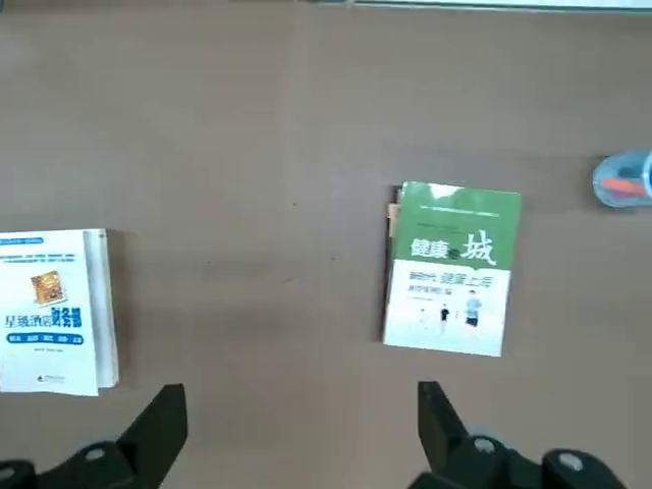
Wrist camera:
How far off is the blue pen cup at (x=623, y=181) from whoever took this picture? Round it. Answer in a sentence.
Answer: Its depth is about 56 cm.
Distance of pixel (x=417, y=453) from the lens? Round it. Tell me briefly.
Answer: 63 cm or so.
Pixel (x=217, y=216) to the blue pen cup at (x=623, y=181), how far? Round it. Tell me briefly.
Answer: 59 cm
